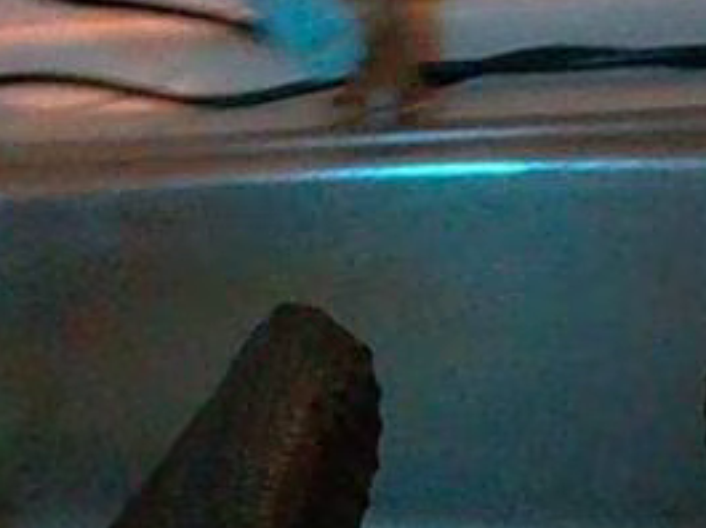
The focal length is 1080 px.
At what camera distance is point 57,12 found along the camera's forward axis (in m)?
0.474

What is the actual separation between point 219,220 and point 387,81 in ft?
0.270

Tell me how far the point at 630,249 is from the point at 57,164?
21.2 centimetres

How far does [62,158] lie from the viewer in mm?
411

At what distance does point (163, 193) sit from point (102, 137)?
6.5cm

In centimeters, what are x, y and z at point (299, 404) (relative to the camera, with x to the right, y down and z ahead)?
(-0.4, 1.1, 8.4)

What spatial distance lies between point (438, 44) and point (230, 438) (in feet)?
1.227

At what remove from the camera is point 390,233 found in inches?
14.68

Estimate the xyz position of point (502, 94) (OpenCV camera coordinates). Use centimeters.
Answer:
(5.9, -6.7, 41.5)

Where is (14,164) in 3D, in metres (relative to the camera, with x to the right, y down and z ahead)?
(-0.125, -0.037, 0.414)

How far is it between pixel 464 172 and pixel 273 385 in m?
0.282

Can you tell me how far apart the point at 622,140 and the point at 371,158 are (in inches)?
3.42

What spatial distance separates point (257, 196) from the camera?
1.252 feet

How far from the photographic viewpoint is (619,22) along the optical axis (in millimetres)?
422

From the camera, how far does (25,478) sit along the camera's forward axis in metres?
0.427

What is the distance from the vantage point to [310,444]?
3.13 inches

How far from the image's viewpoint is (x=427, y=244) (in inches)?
14.58

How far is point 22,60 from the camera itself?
48.1cm
